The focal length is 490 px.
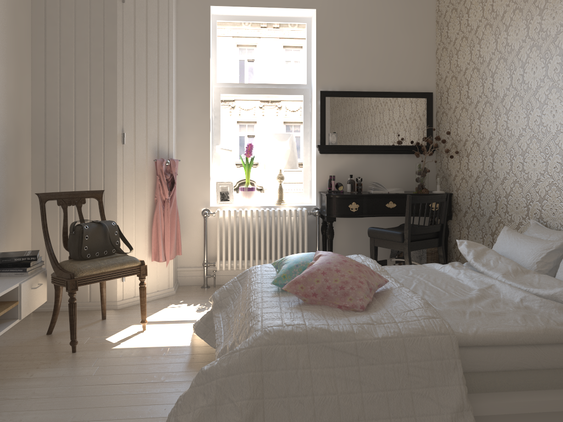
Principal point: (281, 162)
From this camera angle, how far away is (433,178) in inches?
177

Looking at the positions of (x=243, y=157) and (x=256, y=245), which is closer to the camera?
(x=256, y=245)

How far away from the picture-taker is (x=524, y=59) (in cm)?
313

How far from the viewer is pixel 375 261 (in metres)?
2.66

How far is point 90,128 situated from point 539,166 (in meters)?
3.06

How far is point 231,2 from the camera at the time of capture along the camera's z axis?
432 centimetres

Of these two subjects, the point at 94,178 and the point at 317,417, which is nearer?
the point at 317,417

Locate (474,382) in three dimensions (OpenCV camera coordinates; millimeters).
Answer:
(677, 773, 1703)

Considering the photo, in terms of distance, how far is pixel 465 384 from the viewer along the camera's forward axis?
1.70m

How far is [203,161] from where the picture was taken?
14.1 ft

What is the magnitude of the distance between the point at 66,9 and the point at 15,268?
1914 millimetres

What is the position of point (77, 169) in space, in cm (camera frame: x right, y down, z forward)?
(-150, 5, 357)

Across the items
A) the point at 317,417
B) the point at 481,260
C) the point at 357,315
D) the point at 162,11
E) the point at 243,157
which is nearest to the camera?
the point at 317,417

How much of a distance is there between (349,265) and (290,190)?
2.59 metres

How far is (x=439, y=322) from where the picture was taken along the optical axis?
67.1 inches

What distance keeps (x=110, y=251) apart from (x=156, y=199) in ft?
2.43

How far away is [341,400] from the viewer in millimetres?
1570

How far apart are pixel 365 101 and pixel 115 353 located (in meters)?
2.91

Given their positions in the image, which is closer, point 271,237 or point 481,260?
point 481,260

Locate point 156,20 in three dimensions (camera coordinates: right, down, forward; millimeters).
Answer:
(-997, -1134, 3868)

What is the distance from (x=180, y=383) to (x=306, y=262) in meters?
0.88

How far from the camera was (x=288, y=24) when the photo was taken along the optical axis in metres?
4.66

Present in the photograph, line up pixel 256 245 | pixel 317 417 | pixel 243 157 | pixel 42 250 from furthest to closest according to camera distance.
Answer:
1. pixel 243 157
2. pixel 256 245
3. pixel 42 250
4. pixel 317 417
